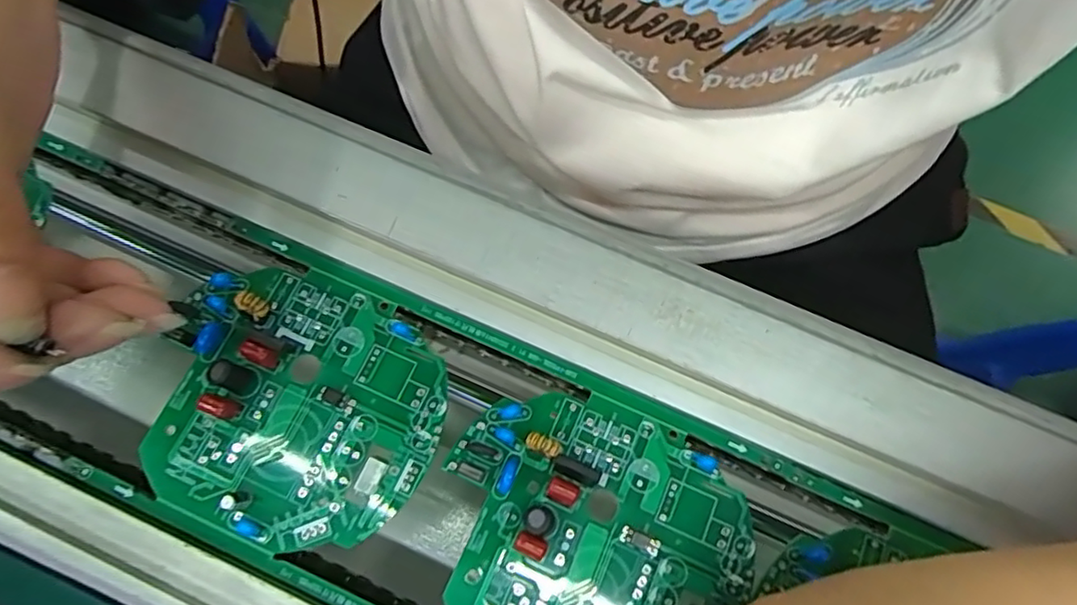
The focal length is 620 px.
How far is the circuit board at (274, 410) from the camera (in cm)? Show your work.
Opposite edges: (344, 281), (254, 547)
True span ~ 8.9 cm
Apparent span = sqrt((344 - 254)**2 + (547 - 281)**2) = 281 px
Depth = focal length * true span / apparent span = 620 * 8.9 / 281 = 19.6 cm
